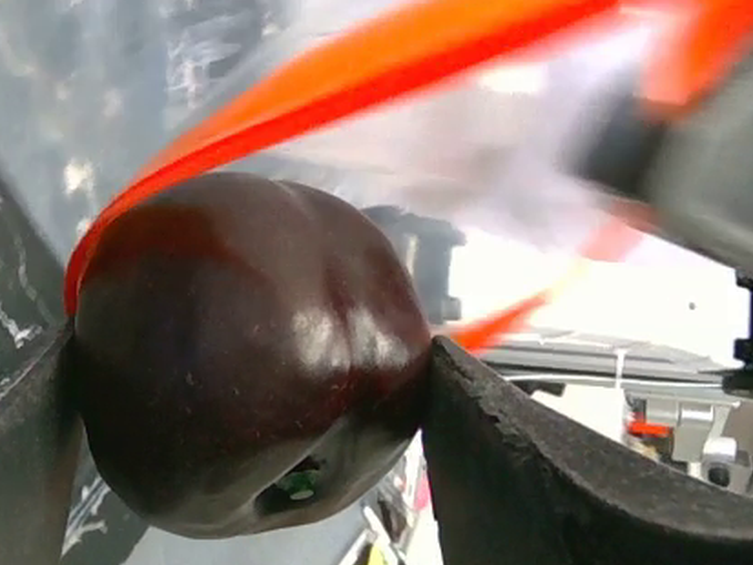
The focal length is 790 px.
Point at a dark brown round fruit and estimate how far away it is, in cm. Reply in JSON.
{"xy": [250, 345], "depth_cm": 11.2}
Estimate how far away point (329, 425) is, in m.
0.116
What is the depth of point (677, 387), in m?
0.759
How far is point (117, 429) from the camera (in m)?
0.121
